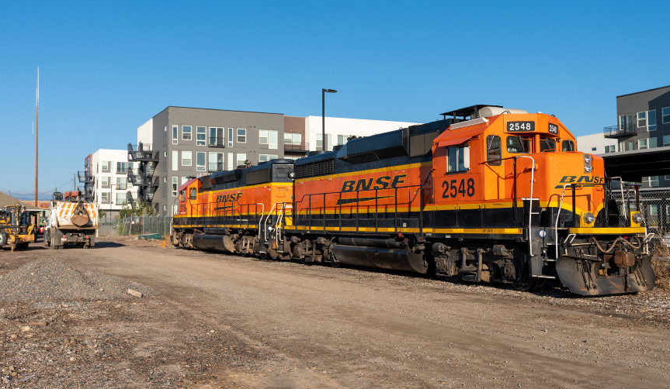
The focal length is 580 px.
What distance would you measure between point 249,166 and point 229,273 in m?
10.5

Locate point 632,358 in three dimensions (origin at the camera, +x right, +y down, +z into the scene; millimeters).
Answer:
(3407, 1883, 6803)

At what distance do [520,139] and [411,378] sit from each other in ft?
29.0

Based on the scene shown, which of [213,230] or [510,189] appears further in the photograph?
[213,230]

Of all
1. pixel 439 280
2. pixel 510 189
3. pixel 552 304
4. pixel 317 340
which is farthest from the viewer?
pixel 439 280

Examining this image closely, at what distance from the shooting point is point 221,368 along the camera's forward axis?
6287 mm

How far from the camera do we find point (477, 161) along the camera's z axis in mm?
13505

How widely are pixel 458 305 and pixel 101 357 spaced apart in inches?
254

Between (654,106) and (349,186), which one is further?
(654,106)

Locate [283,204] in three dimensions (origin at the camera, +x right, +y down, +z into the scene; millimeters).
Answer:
(-2014, 380, 22767)

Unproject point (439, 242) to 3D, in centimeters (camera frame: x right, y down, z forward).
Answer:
(267, 123, 1508)

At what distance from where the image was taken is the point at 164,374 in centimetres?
604

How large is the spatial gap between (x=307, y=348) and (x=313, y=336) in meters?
0.74

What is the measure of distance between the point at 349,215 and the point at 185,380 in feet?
43.3

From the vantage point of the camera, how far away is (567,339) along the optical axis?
789 cm

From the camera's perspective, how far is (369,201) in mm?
18091

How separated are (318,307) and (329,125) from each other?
56876 millimetres

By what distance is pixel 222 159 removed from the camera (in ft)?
204

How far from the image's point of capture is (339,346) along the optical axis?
7.37m

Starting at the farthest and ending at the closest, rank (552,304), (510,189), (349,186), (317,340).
(349,186), (510,189), (552,304), (317,340)

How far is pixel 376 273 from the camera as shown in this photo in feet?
59.1

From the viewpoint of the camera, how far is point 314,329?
8.53 metres

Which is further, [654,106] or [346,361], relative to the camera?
[654,106]
